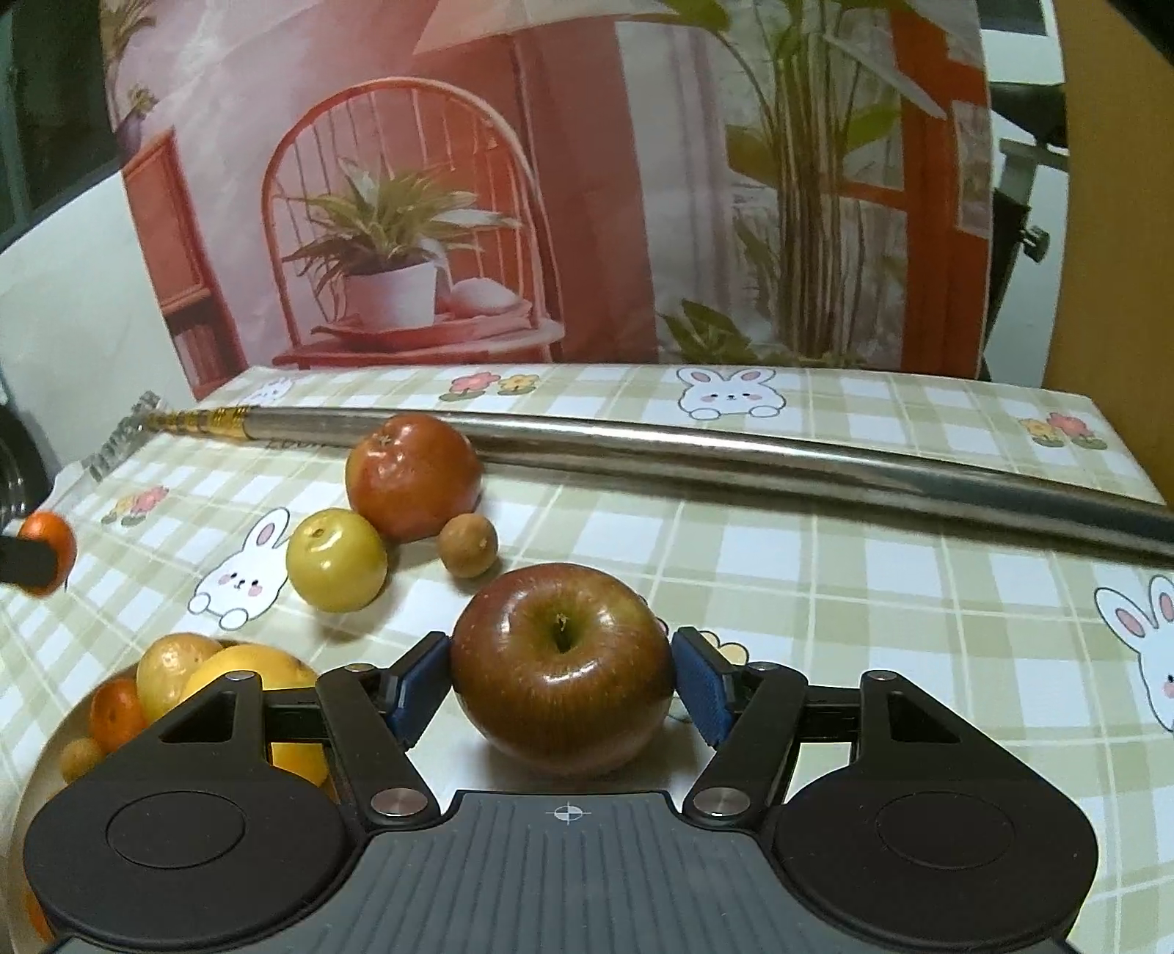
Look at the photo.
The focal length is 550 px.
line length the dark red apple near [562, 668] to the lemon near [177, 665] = 15.6 cm
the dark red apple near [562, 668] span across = 5.3 cm
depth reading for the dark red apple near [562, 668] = 12.1 cm
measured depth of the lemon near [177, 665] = 16.5 cm
